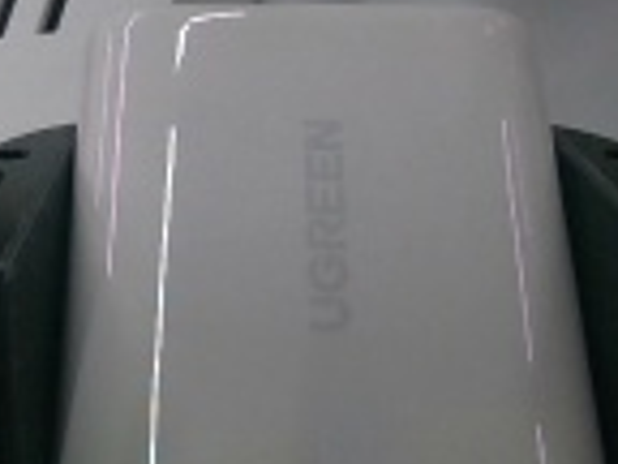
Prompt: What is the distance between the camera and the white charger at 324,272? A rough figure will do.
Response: 3 in

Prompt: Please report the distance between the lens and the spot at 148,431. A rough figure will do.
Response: 3 in

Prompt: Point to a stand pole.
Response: This photo doesn't show any stand pole.

